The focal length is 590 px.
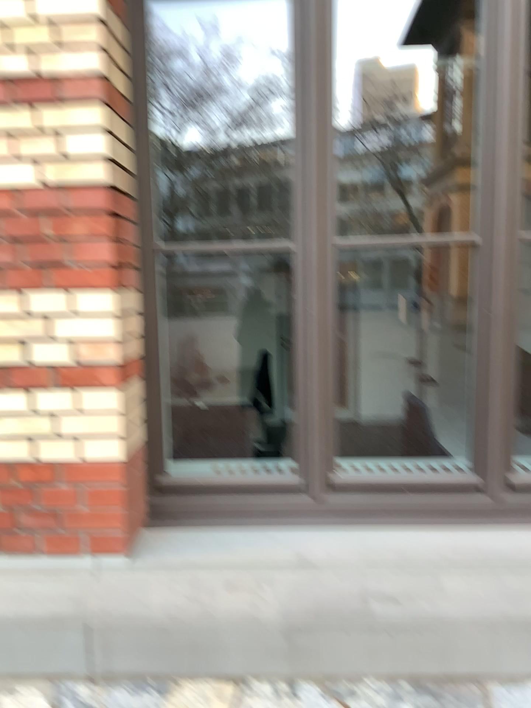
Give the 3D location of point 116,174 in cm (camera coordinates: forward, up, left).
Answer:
(166, 49, 42)

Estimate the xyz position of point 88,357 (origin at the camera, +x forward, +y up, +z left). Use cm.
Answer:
(166, -3, 50)

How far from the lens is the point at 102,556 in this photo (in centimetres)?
171

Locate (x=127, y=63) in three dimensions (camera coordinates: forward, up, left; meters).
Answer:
(1.58, 0.76, 0.37)

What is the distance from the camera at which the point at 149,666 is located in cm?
163

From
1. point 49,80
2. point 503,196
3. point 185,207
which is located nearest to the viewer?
point 49,80

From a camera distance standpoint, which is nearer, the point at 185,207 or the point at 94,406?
the point at 94,406

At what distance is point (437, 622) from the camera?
1.59 meters

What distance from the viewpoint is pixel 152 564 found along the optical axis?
1.70 metres

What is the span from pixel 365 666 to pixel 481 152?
1.52m

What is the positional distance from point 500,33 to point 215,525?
1.73 m

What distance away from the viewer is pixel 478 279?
5.94 ft

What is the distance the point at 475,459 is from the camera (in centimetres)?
187

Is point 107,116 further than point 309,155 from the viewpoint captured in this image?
No

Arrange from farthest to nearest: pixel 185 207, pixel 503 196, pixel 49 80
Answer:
pixel 185 207, pixel 503 196, pixel 49 80

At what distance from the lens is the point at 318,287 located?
1824 millimetres

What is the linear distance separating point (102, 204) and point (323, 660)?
141 cm

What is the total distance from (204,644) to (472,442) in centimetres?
101

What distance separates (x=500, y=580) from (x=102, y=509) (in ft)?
3.77

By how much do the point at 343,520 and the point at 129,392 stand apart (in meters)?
0.79

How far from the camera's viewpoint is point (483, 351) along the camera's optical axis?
1810 millimetres

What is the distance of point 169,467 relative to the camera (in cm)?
196

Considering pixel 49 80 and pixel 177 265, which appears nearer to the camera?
pixel 49 80
